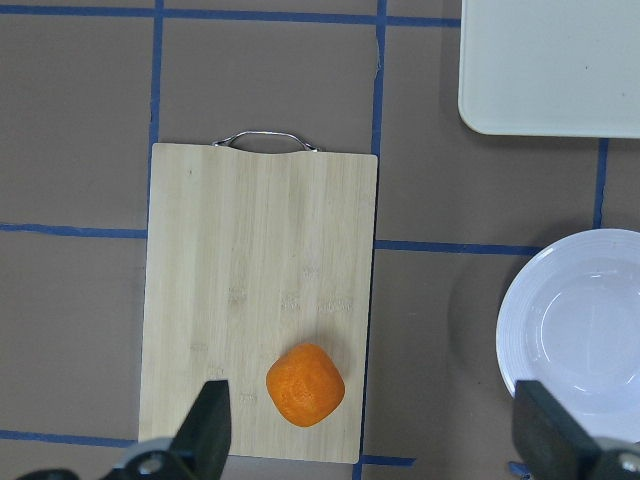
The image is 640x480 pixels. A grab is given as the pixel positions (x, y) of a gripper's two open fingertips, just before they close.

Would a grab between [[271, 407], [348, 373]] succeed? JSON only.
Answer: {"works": true}

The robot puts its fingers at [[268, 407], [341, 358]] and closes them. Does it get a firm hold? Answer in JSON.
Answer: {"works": true}

